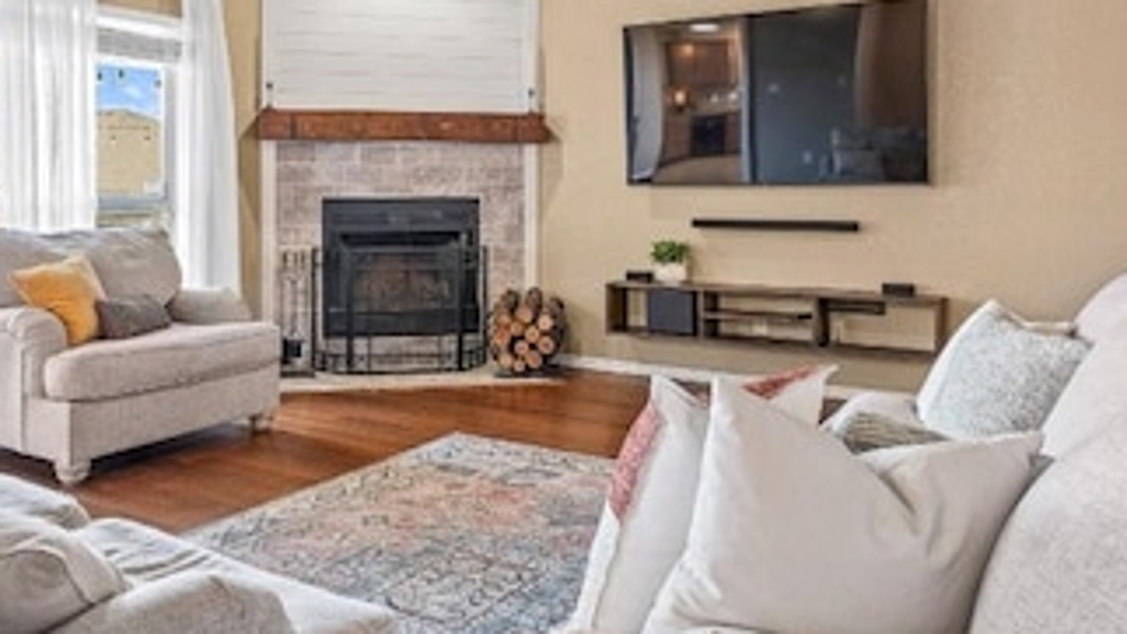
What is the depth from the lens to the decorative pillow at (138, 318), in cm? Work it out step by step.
Edges: (98, 320), (170, 314)
Actual size parallel to the image plane ≈ 30.3 cm
Size in the image = √((170 - 98)² + (320 - 314)²) = 72 px
Focal length ≈ 1040 px
Distance = focal length × actual size / size in the image = 1040 × 30.3 / 72 = 437.7 cm
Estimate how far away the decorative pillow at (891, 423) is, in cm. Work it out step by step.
Edges: (824, 423), (943, 440)
Actual size parallel to the image plane ≈ 21.6 cm
Size in the image = √((943 - 824)² + (440 - 423)²) = 120 px
Distance = focal length × actual size / size in the image = 1040 × 21.6 / 120 = 187.2 cm
